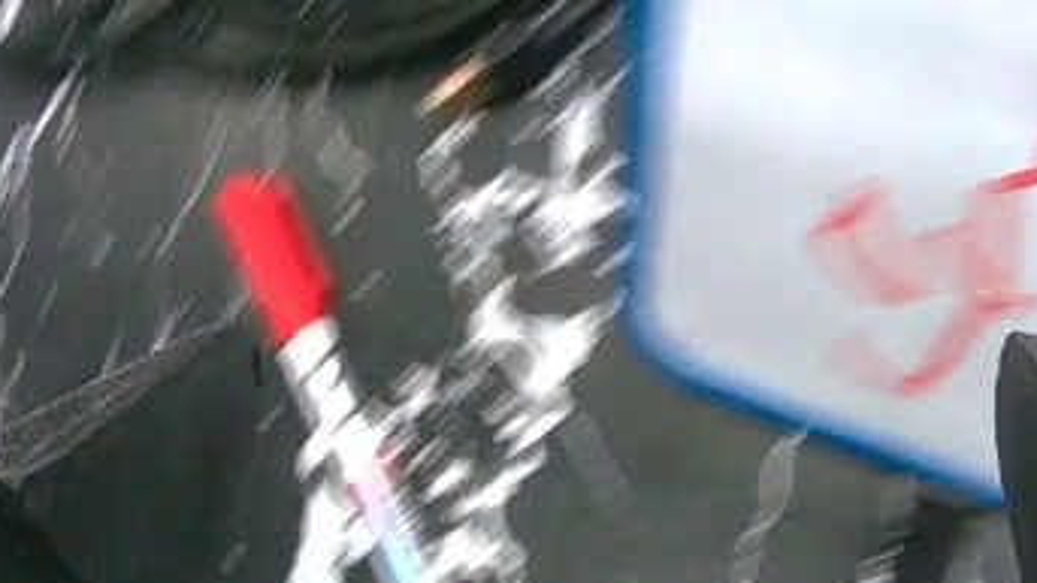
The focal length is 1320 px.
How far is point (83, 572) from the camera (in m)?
0.10
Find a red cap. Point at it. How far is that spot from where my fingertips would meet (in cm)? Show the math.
Where the fingertips would meet: at (618, 362), depth: about 14.9 cm
Red cap: at (264, 222), depth: about 31.8 cm
Ahead = object depth - fingertip depth = 31.8 - 14.9 = 16.9 cm
Right of the fingertips: about -9.5 cm
Down from the fingertips: about -1.4 cm
Straight-line distance = sqrt(ahead^2 + right^2 + down^2) = sqrt(16.9^2 + (-9.5)^2 + (-1.4)^2) = 19.4 cm
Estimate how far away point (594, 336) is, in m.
0.30
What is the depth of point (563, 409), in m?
0.30
